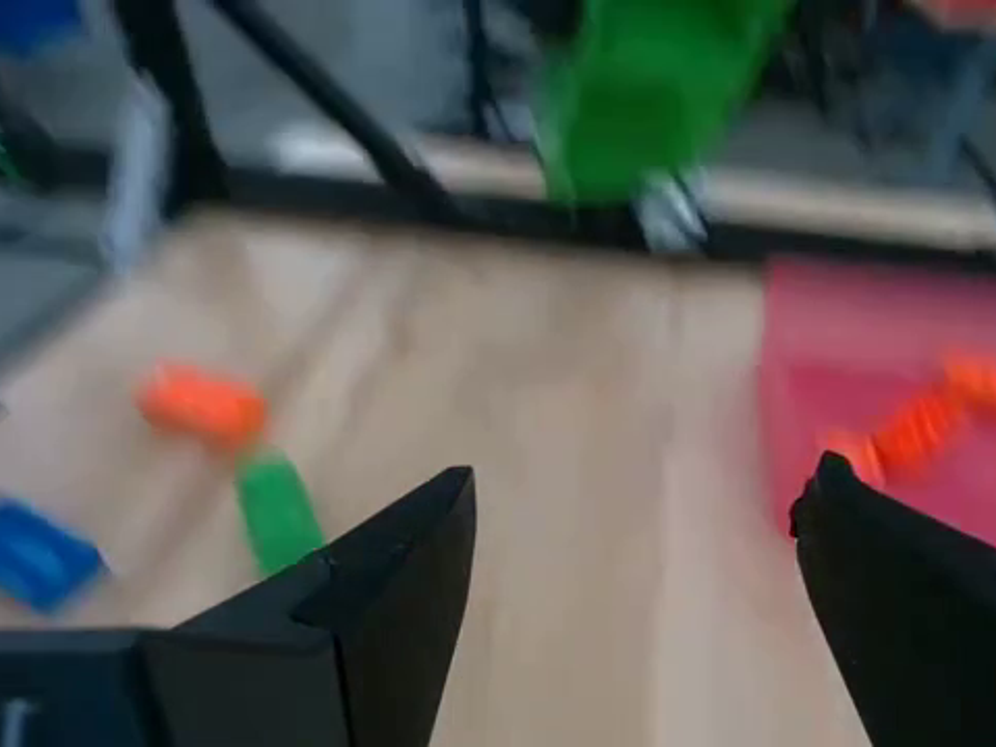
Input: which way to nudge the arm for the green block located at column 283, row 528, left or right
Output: Left, as far as I can tell.
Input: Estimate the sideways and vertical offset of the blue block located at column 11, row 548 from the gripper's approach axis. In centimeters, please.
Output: The in-plane displacement from the gripper axis to the blue block located at column 11, row 548 amounts to 25.7 centimeters to the left and 11.9 centimeters down.
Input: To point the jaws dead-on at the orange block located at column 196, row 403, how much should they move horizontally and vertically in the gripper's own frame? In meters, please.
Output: To center the orange block located at column 196, row 403 on the tool axis, the gripper moves 0.217 meters to the left and 0.089 meters down.
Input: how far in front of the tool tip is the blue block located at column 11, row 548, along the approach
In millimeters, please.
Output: Estimated 153 millimeters.
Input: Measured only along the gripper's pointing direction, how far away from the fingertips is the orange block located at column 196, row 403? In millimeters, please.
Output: Still 247 millimeters.
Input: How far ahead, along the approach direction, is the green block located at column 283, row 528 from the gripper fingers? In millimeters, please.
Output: Roughly 156 millimeters ahead of the tips.
